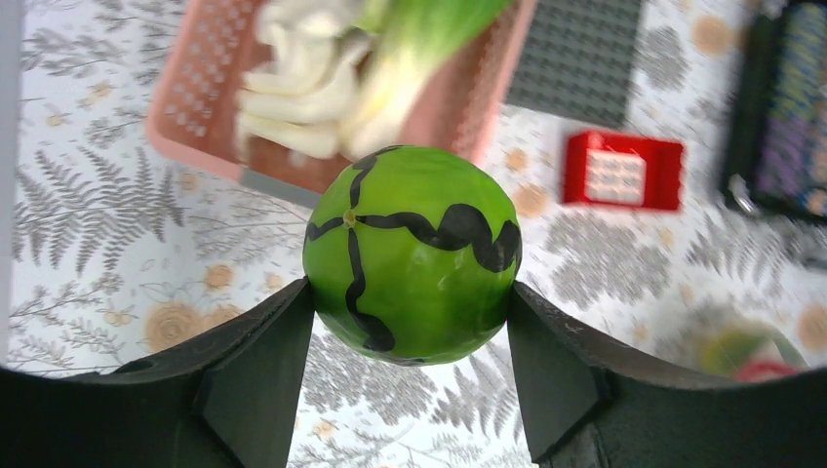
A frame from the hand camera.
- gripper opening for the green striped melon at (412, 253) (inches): 2.7
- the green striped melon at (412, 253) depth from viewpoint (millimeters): 117
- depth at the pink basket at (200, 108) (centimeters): 30.0
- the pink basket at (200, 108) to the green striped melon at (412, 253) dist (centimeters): 25.8
